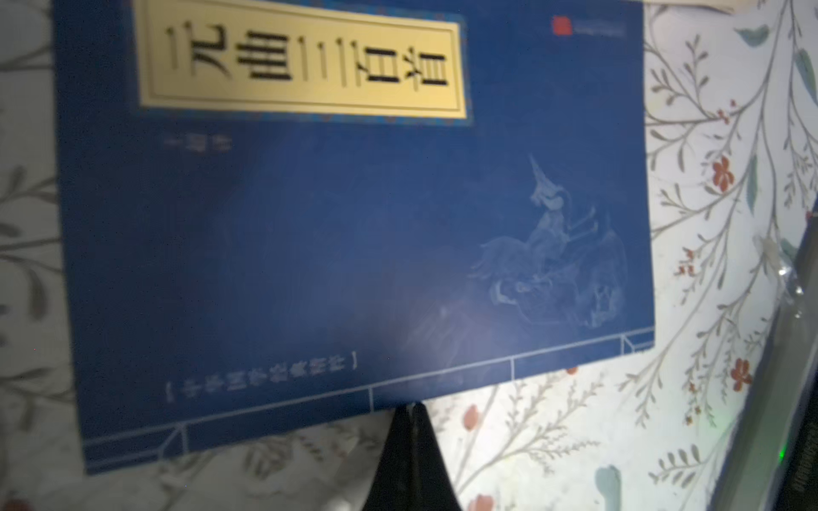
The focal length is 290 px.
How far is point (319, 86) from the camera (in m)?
0.084
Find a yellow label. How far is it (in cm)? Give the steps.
Location: (245, 55)
Edge pixels: (136, 51), (462, 63)
Span in pixels = √((462 - 136)² + (63 - 51)²) = 326 px
Physical span ≈ 9.0 cm
Depth = focal length · physical span / span in pixels = 290 · 9.0 / 326 = 8.0 cm
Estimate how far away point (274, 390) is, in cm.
8.2
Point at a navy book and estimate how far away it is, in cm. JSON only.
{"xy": [353, 187], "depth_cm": 8.7}
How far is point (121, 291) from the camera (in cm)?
7.1
